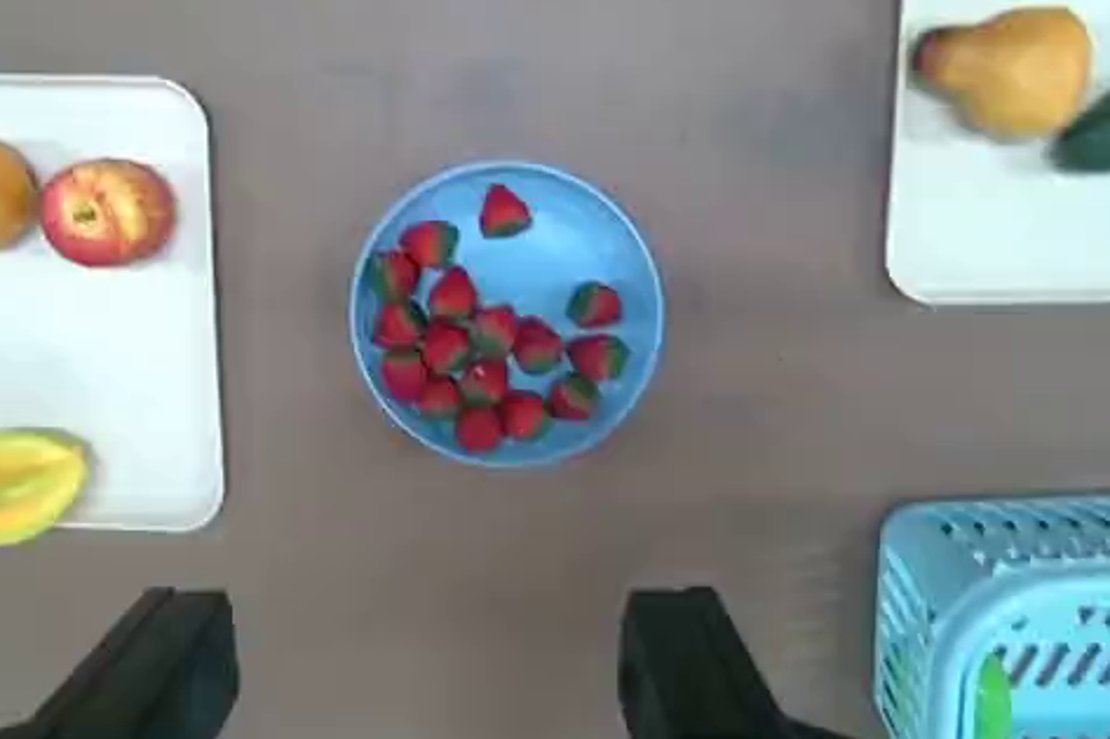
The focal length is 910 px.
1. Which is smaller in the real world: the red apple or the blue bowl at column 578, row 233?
The red apple
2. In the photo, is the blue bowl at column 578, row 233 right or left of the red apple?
Right
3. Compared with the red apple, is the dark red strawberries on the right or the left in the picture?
Right
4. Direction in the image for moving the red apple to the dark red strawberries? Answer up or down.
Down
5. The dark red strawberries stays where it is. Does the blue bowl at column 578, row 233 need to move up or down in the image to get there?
Down
